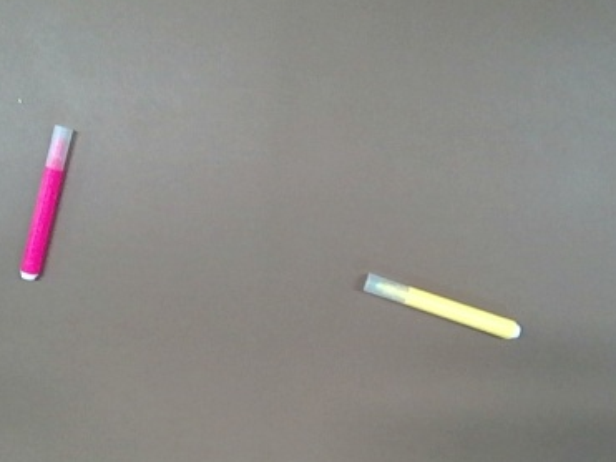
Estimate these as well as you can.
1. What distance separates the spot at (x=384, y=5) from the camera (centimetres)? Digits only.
53.1
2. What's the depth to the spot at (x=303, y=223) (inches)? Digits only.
21.3
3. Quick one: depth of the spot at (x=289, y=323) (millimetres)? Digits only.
547
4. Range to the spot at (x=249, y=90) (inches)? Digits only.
21.0
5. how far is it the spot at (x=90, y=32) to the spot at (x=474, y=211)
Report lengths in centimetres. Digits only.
34.8
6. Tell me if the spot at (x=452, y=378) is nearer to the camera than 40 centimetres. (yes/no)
No
